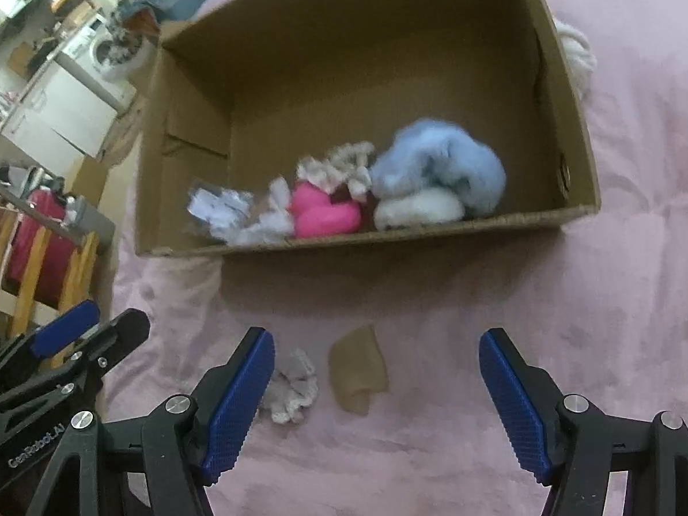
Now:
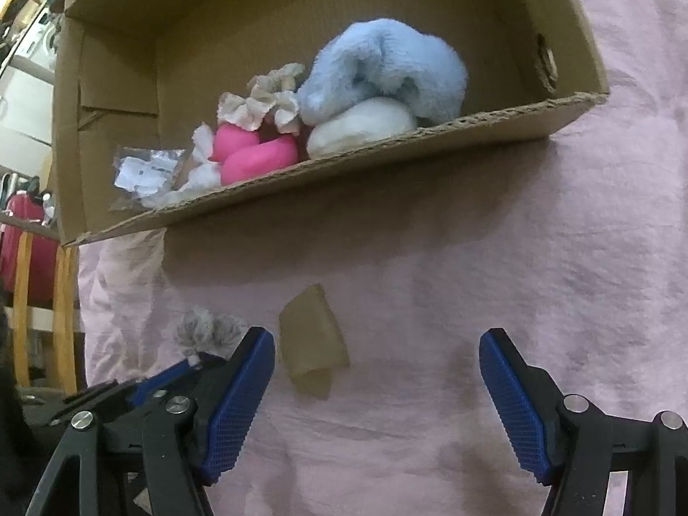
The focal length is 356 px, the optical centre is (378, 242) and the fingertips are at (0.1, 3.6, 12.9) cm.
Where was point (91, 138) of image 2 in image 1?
[172, 164]
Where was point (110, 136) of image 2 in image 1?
[188, 167]
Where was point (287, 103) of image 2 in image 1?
[362, 177]
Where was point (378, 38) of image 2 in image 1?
[448, 144]
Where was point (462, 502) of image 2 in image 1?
[473, 503]
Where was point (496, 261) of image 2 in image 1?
[513, 318]
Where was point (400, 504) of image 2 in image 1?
[419, 505]
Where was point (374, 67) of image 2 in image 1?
[441, 164]
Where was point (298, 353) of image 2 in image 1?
[344, 378]
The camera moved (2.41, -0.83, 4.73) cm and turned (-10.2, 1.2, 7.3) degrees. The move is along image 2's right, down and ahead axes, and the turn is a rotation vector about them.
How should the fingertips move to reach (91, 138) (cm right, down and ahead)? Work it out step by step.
Match in image 1: (172, 164)
Lens distortion: too large to triangulate
Depth ≈ 18.3 cm
Right of the camera ≈ -20.5 cm
Down from the camera ≈ -7.4 cm
From the fingertips = (right, down, depth) − fingertips = (-20.5, -7.4, 18.3) − (0.1, 3.6, 12.9) = (-20.6, -11.0, 5.4) cm
Between the fingers? no
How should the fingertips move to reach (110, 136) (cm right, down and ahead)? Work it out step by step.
Match in image 1: (188, 167)
Lens distortion: too large to triangulate
Depth ≈ 20.0 cm
Right of the camera ≈ -20.0 cm
Down from the camera ≈ -7.9 cm
From the fingertips = (right, down, depth) − fingertips = (-20.0, -7.9, 20.0) − (0.1, 3.6, 12.9) = (-20.1, -11.5, 7.1) cm
Between the fingers? no
